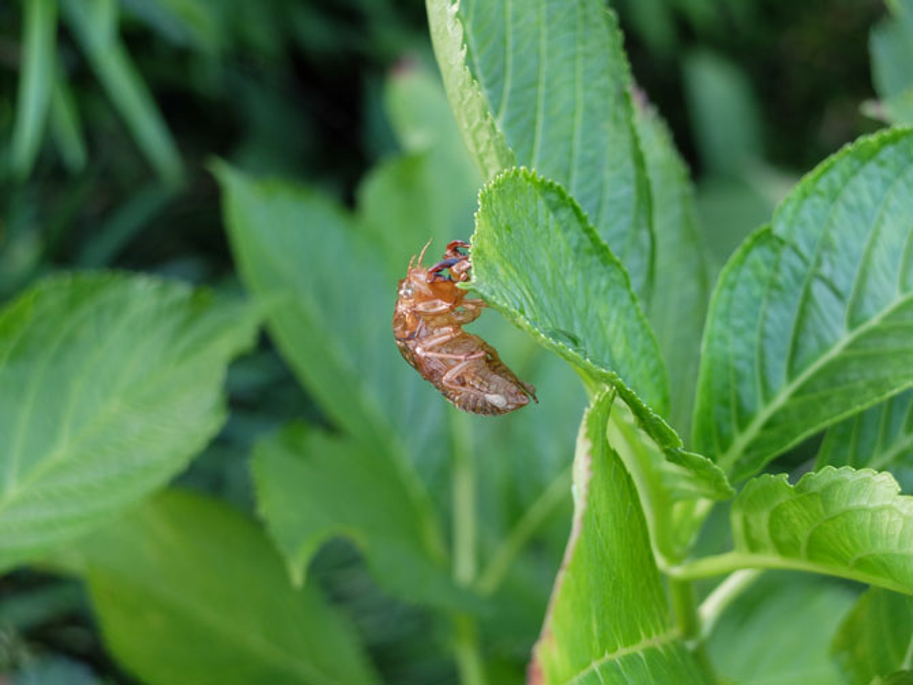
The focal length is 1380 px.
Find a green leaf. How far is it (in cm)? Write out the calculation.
Location: (573, 297)
Edges: (488, 185), (722, 496)
Apparent span = √((722 − 488)² + (496 − 185)²) = 389 px
Physical span ≈ 5.1 cm
Distance = focal length × physical span ÷ apparent span = 1380 × 5.1 ÷ 389 = 18.1 cm
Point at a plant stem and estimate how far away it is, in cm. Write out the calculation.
Location: (463, 503)
Edges: (461, 414), (466, 586)
Apparent span = √((466 − 461)² + (586 − 414)²) = 172 px
Physical span ≈ 3.8 cm
Distance = focal length × physical span ÷ apparent span = 1380 × 3.8 ÷ 172 = 30.5 cm
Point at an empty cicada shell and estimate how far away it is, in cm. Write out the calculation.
Location: (449, 339)
Edges: (412, 258), (493, 413)
Apparent span = √((493 − 412)² + (413 − 258)²) = 175 px
Physical span ≈ 3.0 cm
Distance = focal length × physical span ÷ apparent span = 1380 × 3.0 ÷ 175 = 23.7 cm
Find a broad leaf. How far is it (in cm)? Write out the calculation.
Location: (675, 264)
Edges: (650, 106), (686, 441)
Apparent span = √((686 − 650)² + (441 − 106)²) = 337 px
Physical span ≈ 5.8 cm
Distance = focal length × physical span ÷ apparent span = 1380 × 5.8 ÷ 337 = 23.8 cm
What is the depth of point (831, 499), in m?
0.176
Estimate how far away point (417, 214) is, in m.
0.314
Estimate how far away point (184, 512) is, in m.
0.303
